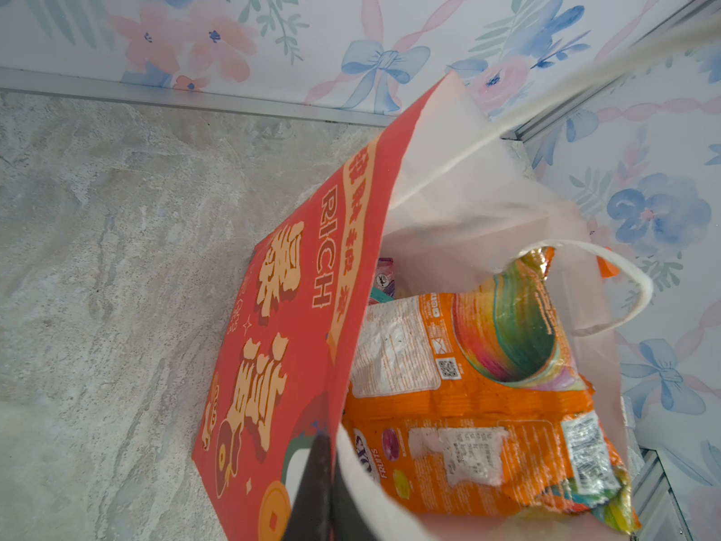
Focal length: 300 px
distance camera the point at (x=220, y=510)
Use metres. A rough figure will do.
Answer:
Roughly 0.15 metres.
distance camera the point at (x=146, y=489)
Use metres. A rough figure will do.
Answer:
Roughly 0.24 metres.
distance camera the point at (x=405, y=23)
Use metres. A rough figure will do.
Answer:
Roughly 0.41 metres.
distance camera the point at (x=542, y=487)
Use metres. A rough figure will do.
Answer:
Roughly 0.15 metres.
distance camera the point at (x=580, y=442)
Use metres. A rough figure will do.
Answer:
Roughly 0.15 metres.
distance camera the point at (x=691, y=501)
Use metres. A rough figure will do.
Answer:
Roughly 0.67 metres.
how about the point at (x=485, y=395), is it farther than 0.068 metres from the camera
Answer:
Yes.
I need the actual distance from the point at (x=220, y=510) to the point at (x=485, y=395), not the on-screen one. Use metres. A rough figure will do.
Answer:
Roughly 0.15 metres.
